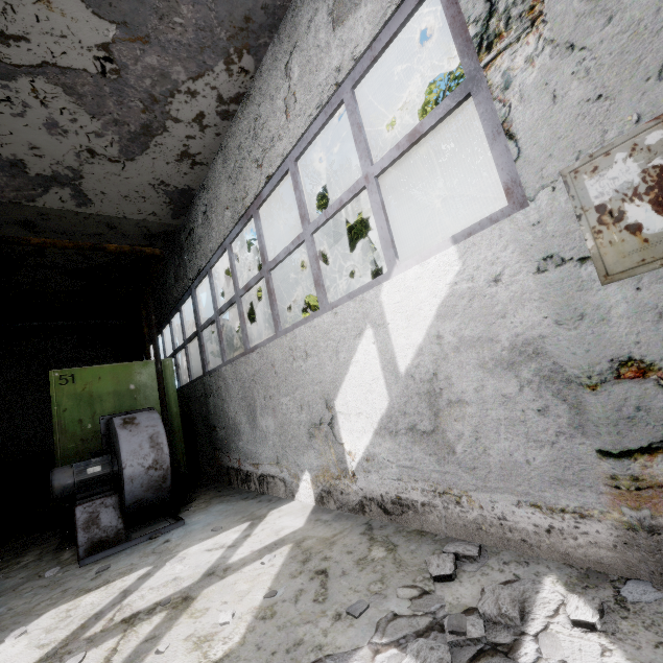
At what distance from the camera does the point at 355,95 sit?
3.95 m

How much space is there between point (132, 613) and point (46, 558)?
358 centimetres

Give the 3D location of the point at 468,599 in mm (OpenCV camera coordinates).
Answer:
(944, 1852, 2299)

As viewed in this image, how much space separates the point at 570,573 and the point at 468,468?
930 mm

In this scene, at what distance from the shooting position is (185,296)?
9.49 meters

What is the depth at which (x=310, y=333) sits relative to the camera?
15.7ft

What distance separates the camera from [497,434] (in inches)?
110

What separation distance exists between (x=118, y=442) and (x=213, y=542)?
2150mm

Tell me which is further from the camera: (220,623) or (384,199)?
(384,199)

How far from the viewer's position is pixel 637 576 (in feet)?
7.02

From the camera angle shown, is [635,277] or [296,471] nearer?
[635,277]

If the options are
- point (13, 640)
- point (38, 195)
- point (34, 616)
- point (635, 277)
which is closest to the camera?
point (635, 277)

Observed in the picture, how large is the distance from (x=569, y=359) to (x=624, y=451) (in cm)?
65

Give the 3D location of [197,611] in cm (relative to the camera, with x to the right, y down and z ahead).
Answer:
(-115, 242, 288)

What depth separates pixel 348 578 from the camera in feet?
9.41

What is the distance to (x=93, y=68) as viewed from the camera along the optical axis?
194 inches

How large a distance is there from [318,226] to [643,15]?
3.30m

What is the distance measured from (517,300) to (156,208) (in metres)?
8.68

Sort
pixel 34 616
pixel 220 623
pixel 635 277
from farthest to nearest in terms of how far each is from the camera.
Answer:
1. pixel 34 616
2. pixel 220 623
3. pixel 635 277

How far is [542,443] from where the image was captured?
8.28 feet

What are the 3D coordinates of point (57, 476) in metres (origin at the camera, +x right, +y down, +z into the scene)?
(-4.07, 2.16, 4.97)

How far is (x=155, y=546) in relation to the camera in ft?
15.4

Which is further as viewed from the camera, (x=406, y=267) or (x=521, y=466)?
(x=406, y=267)
